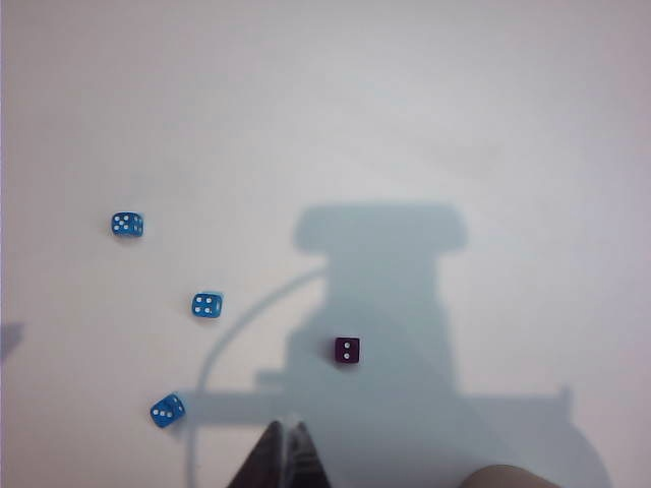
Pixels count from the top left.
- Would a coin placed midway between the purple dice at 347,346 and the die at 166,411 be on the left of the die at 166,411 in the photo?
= no
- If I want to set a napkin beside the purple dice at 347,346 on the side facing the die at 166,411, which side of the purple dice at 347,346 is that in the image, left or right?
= left
